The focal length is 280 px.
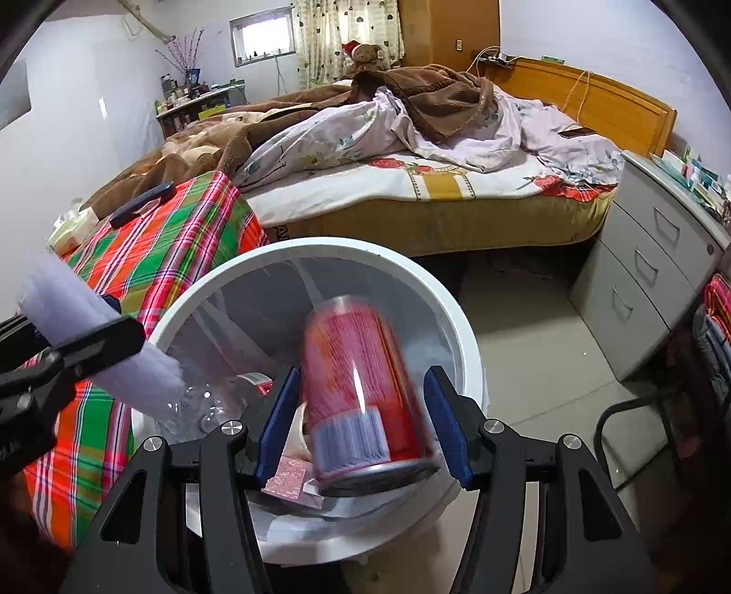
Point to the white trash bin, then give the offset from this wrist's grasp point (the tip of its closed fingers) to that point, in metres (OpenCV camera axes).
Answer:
(462, 320), offset (0.065, -0.026, 0.042)

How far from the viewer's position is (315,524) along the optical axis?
128 millimetres

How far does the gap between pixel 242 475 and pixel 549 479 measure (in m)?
0.087

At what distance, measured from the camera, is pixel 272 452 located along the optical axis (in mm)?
75

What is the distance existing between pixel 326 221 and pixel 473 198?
32.8cm

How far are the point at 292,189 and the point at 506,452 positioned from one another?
0.633 metres

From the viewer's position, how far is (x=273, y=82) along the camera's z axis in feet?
6.153

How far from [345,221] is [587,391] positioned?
814 mm

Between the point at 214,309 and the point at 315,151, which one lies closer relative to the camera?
the point at 214,309

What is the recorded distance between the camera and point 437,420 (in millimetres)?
91

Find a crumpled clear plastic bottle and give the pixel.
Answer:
(200,402)

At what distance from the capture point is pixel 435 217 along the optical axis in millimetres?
581

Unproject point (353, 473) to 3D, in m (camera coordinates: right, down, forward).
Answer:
(-0.001, 0.054, 0.078)

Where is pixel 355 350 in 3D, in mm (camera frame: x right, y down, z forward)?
(-1, 18, 107)

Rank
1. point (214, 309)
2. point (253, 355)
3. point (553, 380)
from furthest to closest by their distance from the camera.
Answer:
point (553, 380) > point (253, 355) > point (214, 309)

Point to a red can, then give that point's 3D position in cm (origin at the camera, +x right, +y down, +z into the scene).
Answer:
(360,384), at (0.1, 2.9, 9.8)

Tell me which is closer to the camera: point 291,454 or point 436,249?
point 291,454

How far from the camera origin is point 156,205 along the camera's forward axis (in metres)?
0.376

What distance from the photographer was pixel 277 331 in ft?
0.947

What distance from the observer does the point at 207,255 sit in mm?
310

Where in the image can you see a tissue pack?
(71, 225)
